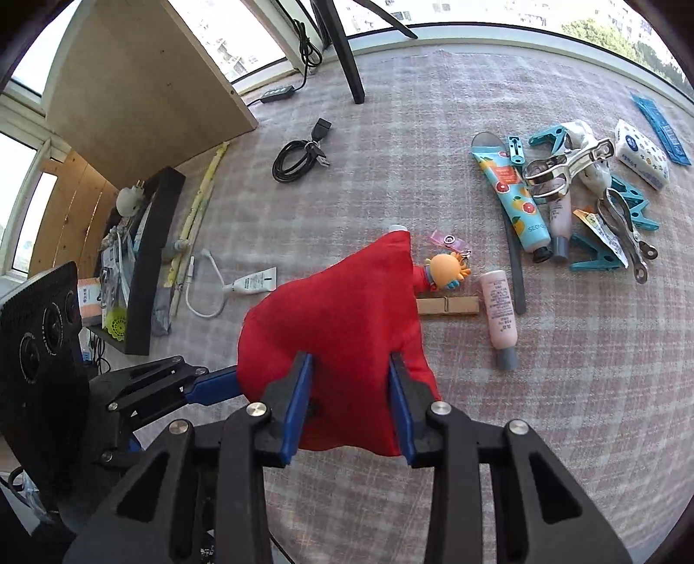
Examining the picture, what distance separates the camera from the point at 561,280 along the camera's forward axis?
0.16 metres

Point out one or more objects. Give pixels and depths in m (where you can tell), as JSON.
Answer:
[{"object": "wooden clothespin", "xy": [451, 304], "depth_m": 0.182}, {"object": "red bag", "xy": [333, 313], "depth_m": 0.109}, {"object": "tissue pack", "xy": [642, 154]}, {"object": "black cable", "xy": [299, 160]}, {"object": "citrus-print tube", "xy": [511, 199], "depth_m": 0.170}, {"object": "pink tube", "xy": [498, 313], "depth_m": 0.163}]

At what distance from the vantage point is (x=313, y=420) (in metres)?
0.11

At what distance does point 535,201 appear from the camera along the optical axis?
0.551 ft

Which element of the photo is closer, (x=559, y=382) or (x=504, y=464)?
(x=504, y=464)

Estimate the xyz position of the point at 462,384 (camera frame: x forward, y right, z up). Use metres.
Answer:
(0.177, 0.085, -0.071)

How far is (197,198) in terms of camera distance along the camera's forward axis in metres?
0.34

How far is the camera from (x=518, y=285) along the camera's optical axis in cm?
17.4

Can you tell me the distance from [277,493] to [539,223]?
34.2 centimetres

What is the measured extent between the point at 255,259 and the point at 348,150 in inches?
6.14

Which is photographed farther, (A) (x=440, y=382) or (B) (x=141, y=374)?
(A) (x=440, y=382)

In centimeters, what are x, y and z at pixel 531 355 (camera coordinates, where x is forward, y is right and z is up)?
(16.1, 13.7, -5.0)

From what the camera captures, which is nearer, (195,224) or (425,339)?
(425,339)

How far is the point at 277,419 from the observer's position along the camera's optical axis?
0.07 m

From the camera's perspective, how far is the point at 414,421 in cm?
7.0

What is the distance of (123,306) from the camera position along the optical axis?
34.9 centimetres

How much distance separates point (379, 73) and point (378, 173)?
187mm

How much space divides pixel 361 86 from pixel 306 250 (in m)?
0.22
